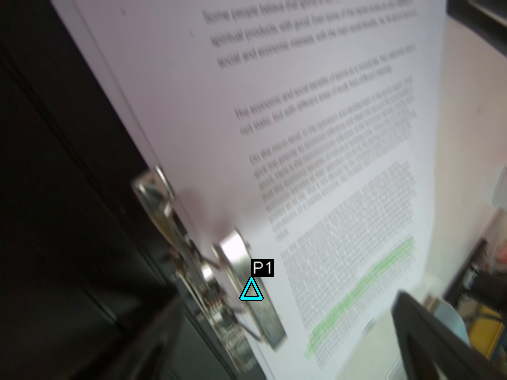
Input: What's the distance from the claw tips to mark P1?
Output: 0.7 inches
